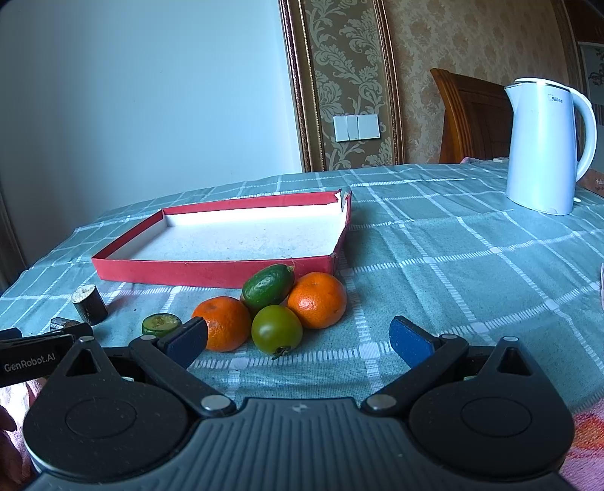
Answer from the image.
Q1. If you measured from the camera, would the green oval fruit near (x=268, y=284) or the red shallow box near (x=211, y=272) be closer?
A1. The green oval fruit, I think.

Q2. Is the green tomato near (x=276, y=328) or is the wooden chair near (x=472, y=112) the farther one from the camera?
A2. My answer is the wooden chair.

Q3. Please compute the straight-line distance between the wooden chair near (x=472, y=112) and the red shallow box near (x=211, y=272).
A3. The distance is about 49.7 inches.

